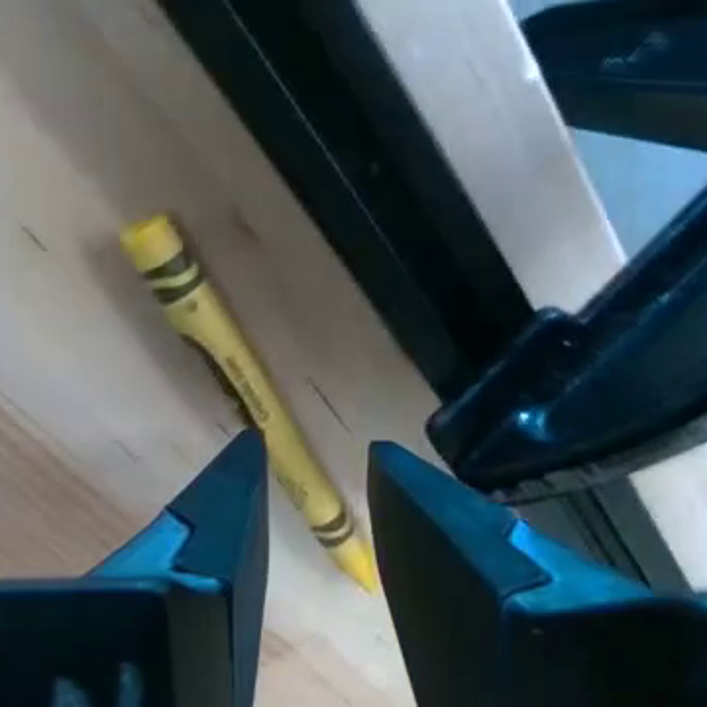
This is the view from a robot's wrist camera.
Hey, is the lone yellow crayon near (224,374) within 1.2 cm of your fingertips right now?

No.

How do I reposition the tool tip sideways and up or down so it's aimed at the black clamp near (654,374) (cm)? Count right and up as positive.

(4.1, 2.3)

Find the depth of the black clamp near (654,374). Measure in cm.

8.6

